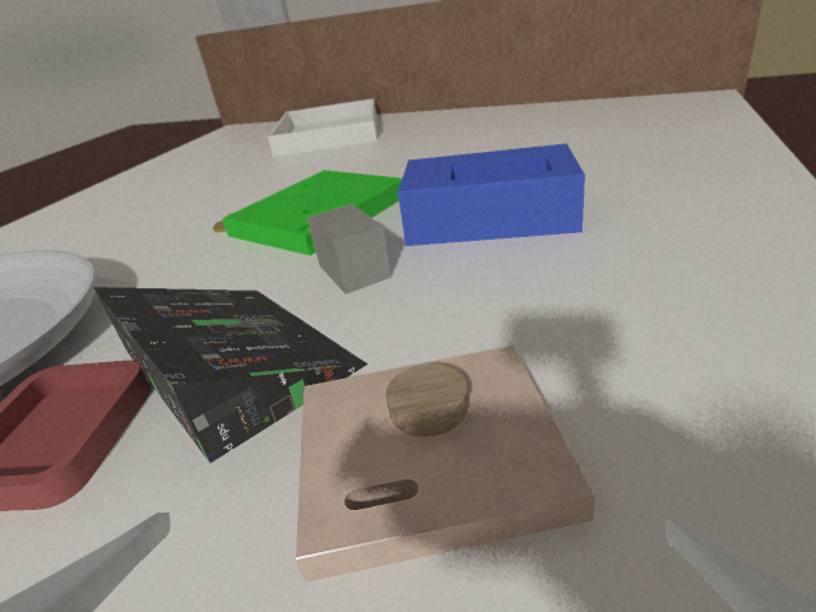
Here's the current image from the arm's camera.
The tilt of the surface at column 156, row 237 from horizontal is 0 deg.
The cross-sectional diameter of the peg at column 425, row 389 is 3.7 cm.
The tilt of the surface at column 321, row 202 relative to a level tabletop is 0 deg.
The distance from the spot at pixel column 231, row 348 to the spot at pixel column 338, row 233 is 12.2 cm.
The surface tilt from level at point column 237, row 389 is 90 deg.
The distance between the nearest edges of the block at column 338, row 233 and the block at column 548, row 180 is 3.3 cm.
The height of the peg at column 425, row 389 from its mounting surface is 1.1 cm.
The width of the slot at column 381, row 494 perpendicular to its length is 1.0 cm.
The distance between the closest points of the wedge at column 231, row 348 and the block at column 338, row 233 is 3.9 cm.
